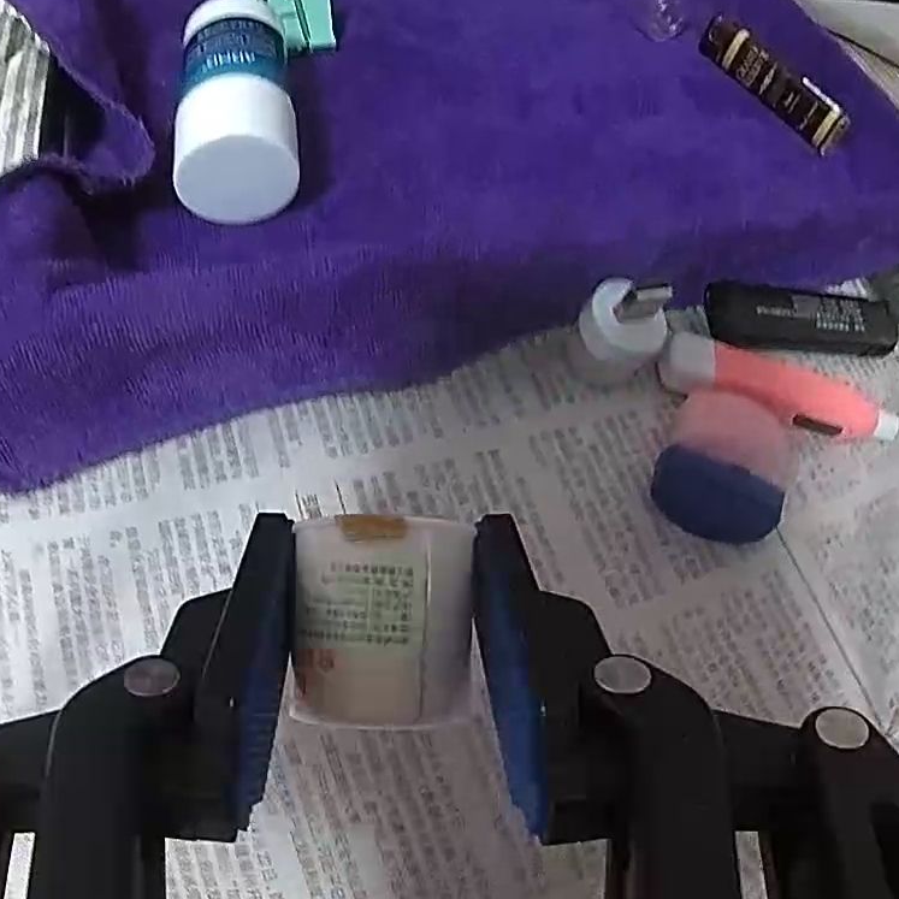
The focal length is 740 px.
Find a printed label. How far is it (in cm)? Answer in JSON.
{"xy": [383, 621], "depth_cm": 9.7}
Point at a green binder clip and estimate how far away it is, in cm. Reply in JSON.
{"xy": [301, 7], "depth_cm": 25.8}
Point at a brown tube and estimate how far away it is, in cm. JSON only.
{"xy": [774, 86], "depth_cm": 28.0}
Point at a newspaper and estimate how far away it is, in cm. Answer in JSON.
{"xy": [10, 597], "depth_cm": 15.1}
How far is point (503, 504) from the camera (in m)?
0.180
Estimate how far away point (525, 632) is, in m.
0.088
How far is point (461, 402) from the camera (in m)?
0.195
